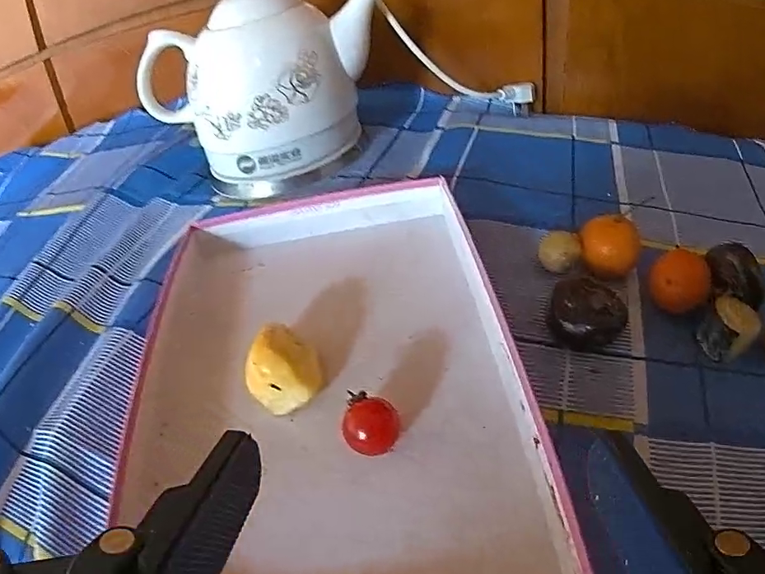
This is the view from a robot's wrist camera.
(1) If two balls were rolled at equal speed straight from the camera, one to the white ceramic kettle and one to the yellow fruit at (282, 370), which object would be hit later, the white ceramic kettle or the yellow fruit at (282, 370)?
A: the white ceramic kettle B: the yellow fruit
Solution: A
(2) If the only one of the yellow fruit at (282, 370) and the white ceramic kettle left unmoved is the one nearest the lens, is the yellow fruit at (282, 370) left unmoved?
A: no B: yes
Solution: B
(3) Suppose a haze effect is added that grows stronger toward the bottom of the picture; which of the white ceramic kettle or the yellow fruit at (282, 370) looks hazier?
A: the white ceramic kettle B: the yellow fruit
Solution: B
(4) If you cropped rows off the bottom of the photo one at a time, which of the white ceramic kettle or the yellow fruit at (282, 370) would disappear first?
A: the yellow fruit B: the white ceramic kettle
Solution: A
